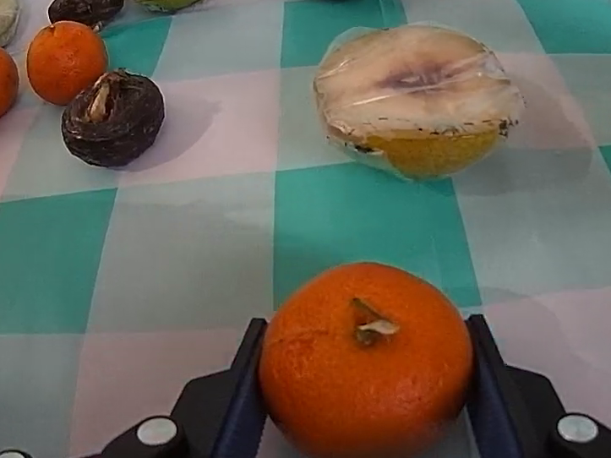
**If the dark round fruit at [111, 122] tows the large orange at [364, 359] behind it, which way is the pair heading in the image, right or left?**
left

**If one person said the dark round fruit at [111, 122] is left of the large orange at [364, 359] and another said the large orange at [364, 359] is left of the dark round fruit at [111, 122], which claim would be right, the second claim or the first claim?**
the first claim

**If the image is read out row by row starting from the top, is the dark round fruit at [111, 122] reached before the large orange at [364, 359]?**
yes

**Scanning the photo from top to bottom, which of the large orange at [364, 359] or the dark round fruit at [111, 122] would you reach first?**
the dark round fruit

